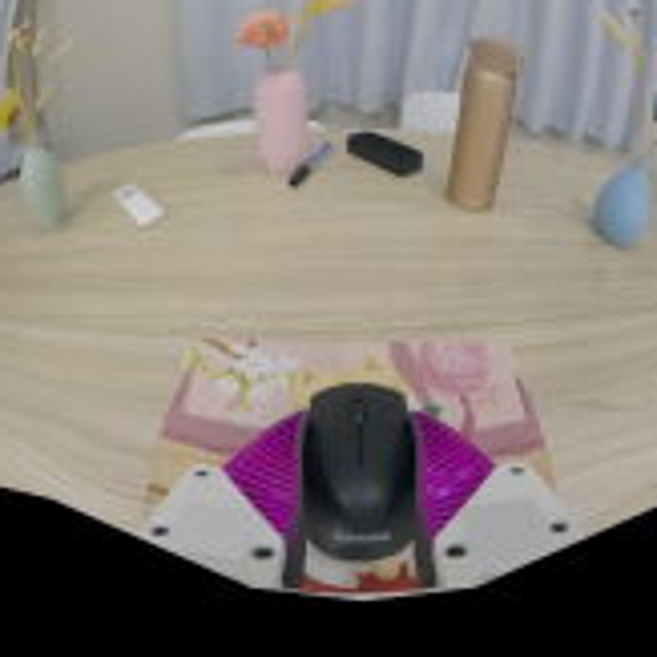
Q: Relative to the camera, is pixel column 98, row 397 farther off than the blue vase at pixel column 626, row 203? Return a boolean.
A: false
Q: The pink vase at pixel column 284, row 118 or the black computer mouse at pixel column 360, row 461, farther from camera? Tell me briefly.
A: the pink vase
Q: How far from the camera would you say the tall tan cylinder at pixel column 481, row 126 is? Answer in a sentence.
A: The depth is 12.3 inches.
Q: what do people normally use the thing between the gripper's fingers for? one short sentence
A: it's used to move the pointer and click on things on a computer.
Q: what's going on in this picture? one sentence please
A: a gripper is at a black computer mouse on a patterned mat, with vases and a few other things further back on a wooden table.
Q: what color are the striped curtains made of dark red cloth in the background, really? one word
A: bluish-gray
